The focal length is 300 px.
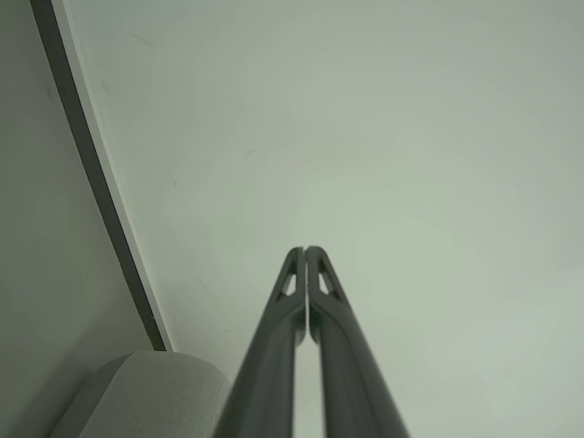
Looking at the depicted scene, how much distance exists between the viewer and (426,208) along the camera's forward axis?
67.0 centimetres

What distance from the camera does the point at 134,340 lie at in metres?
0.850

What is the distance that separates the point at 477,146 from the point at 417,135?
0.418ft

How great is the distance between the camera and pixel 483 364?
0.907m

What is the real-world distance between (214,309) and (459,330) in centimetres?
72.6

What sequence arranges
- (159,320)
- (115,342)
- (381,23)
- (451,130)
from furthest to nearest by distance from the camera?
(159,320) → (115,342) → (451,130) → (381,23)

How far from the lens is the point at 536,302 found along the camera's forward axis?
0.775 metres

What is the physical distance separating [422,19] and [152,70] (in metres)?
0.494

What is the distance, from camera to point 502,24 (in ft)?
1.631

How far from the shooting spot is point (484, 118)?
22.47 inches

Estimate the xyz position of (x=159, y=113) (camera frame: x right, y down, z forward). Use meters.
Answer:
(-0.265, -0.212, 0.605)

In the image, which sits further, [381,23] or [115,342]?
[115,342]

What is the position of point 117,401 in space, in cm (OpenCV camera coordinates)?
(-34.6, 36.1, 56.2)

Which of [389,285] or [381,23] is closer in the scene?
[381,23]

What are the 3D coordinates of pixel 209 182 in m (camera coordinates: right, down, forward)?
(-0.183, -0.082, 0.668)

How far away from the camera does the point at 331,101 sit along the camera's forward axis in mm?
577

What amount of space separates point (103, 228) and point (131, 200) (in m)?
0.112

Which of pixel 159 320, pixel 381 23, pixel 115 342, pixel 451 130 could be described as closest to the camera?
pixel 381 23

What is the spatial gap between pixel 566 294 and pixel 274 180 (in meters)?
0.850

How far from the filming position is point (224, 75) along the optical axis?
565 millimetres

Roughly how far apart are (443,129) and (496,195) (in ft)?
0.678

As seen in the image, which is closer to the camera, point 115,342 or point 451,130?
point 451,130

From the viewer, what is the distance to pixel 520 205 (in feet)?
2.126
